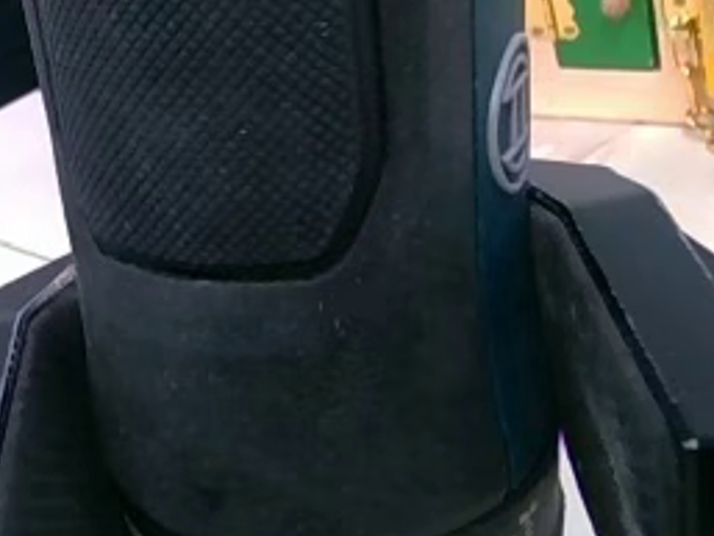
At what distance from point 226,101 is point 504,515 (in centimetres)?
3.8

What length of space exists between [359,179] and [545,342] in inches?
0.94

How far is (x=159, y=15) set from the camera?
0.063 metres

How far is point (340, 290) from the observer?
7.0 centimetres

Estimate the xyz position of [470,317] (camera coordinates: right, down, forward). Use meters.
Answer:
(0.007, 0.003, 0.075)

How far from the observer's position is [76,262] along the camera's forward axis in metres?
0.077

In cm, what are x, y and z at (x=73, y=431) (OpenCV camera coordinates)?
(-2.1, 1.2, 8.0)

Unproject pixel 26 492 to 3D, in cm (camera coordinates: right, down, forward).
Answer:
(-2.1, 1.4, 6.8)

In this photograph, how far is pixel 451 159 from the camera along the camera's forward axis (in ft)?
0.228

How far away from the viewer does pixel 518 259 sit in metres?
0.079

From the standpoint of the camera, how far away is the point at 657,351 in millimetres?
66

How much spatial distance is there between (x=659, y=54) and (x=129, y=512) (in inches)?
18.74

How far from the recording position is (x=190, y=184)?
6.8cm

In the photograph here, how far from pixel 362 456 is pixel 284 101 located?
26 mm

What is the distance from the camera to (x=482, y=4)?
69 millimetres

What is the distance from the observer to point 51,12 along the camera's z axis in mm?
67
